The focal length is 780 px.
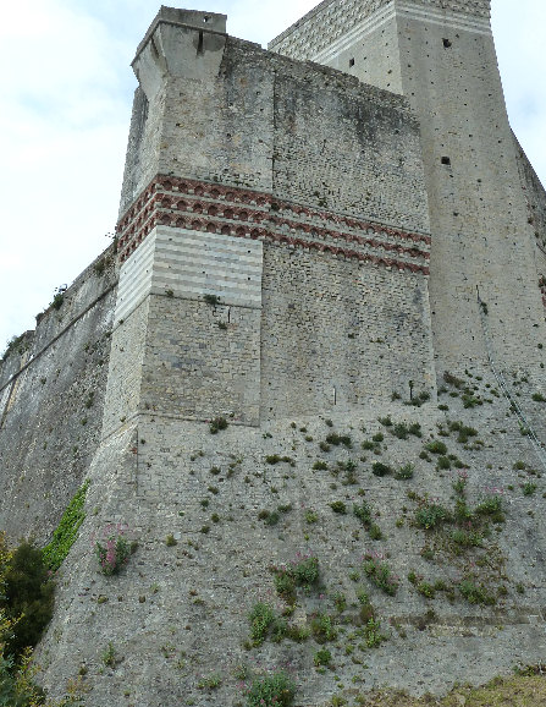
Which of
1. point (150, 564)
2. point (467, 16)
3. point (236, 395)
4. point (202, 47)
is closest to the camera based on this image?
point (150, 564)

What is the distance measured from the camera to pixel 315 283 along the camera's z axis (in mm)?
17351

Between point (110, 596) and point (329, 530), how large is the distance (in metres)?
4.08

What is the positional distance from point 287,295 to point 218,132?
4051 mm

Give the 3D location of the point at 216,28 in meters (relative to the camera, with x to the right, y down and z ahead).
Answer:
(-1.28, -7.40, 18.09)

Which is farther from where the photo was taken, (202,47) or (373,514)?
(202,47)

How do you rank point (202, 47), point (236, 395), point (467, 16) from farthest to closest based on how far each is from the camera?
point (467, 16) → point (202, 47) → point (236, 395)

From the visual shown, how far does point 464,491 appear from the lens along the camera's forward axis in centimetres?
1537

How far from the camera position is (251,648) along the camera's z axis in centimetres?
1196

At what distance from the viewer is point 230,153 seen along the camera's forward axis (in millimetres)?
17443

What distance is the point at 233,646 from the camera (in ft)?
39.1

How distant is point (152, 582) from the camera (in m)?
12.5

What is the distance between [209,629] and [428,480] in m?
5.58

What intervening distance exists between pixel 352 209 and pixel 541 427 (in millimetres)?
6629

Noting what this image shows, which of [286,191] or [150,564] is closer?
[150,564]

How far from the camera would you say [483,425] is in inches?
667

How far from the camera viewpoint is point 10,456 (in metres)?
22.6

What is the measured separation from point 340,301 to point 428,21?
10264 millimetres

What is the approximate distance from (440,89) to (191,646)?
16462 mm

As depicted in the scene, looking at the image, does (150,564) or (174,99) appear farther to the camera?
(174,99)

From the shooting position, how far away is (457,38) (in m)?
22.7

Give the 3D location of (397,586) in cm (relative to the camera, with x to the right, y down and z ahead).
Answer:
(218, 407, 1348)

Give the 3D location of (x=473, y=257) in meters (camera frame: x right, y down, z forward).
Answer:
(5.06, -2.42, 19.70)
